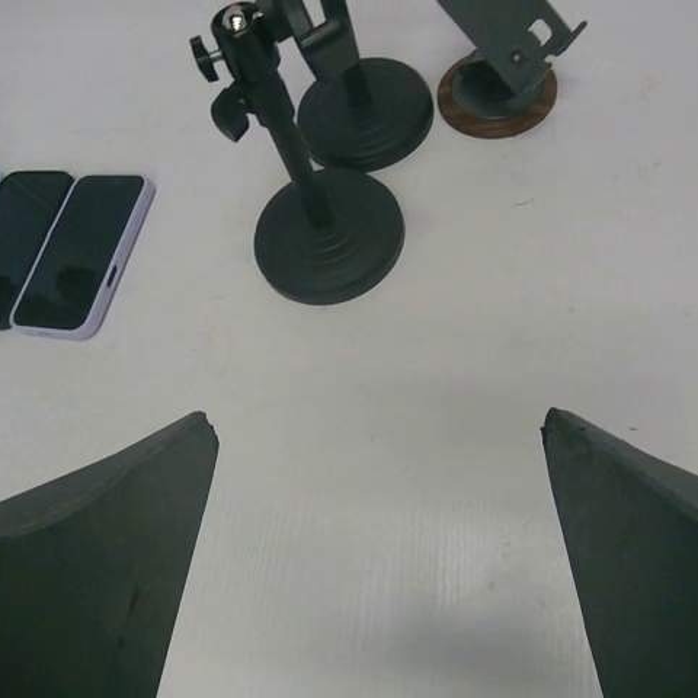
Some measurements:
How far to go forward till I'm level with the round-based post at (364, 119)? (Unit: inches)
13.5 in
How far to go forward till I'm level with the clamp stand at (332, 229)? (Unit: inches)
9.5 in
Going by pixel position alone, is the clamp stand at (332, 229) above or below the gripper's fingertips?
above
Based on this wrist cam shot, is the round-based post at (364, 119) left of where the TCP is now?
yes
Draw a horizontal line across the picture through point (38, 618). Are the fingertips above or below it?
above
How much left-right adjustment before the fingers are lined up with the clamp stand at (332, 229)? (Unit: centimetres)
left: 3.5 cm
